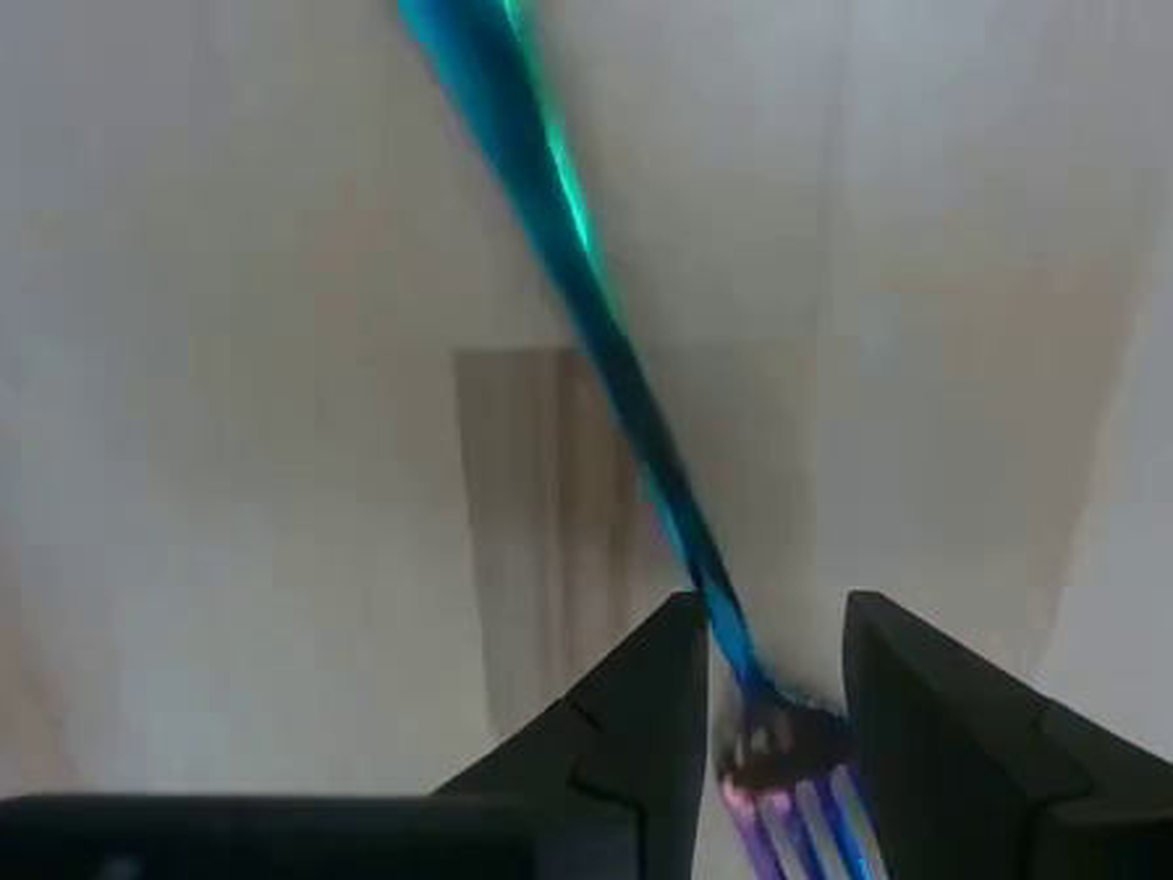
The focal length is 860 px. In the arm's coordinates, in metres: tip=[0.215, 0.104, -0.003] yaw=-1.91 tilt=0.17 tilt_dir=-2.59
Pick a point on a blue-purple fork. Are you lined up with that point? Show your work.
Blue-purple fork: pixel (616, 344)
Where the gripper would land: (748, 544)
Offset right in the image ≈ -0.019 m
Offset up in the image ≈ 0.032 m
Image right, in the arm's axes = (cos(yaw), sin(yaw)) = (cos(-1.91), sin(-1.91)) = (-0.333, -0.943)
Image up, in the arm's axes = (-sin(yaw), cos(yaw)) = (0.943, -0.333)
Move = offset right · image right + offset up · image up = -0.019 · (-0.333, -0.943) + 0.032 · (0.943, -0.333) = (0.037, 0.007) m
New position = tip + move = (0.215, 0.104) + (0.037, 0.007) = (0.252, 0.111) m
Length of the move = √(0.037² + 0.007²) = 0.038 m
Lined up (within 0.02 m)? 0.038 ≥ 0.02, so no
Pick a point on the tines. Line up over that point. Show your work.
Tines: pixel (805, 849)
Where the gripper would land: (748, 544)
Offset right in the image ≈ 0.011 m
Offset up in the image ≈ -0.060 m
Image right, in the arm's axes = (cos(yaw), sin(yaw)) = (cos(-1.91), sin(-1.91)) = (-0.333, -0.943)
Image up, in the arm's axes = (-sin(yaw), cos(yaw)) = (0.943, -0.333)
Move = offset right · image right + offset up · image up = 0.011 · (-0.333, -0.943) + (-0.060) · (0.943, -0.333) = (-0.060, 0.010) m
New position = tip + move = (0.215, 0.104) + (-0.060, 0.010) = (0.155, 0.114) m
Length of the move = √((-0.060)² + 0.010²) = 0.061 m
Lined up already (within 0.02 m)? 0.061 ≥ 0.02, so no
